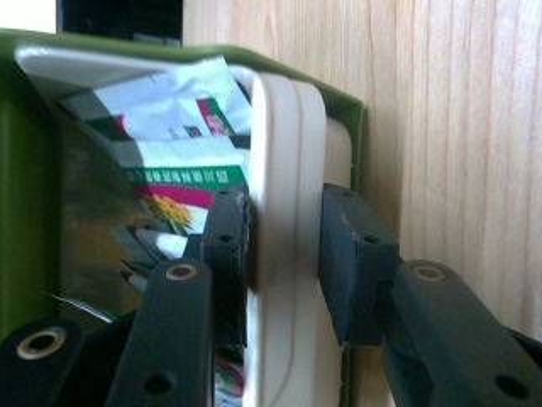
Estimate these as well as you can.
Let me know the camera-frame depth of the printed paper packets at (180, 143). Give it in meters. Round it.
The camera is 0.11 m from the printed paper packets at (180, 143).

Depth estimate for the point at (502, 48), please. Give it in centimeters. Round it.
I'd say 10 cm.

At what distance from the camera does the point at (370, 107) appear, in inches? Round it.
The depth is 6 in.

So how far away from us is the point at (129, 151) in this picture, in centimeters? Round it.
13 cm.

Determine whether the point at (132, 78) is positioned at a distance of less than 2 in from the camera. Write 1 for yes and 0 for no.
0

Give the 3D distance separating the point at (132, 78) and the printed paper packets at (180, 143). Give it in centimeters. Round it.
2 cm

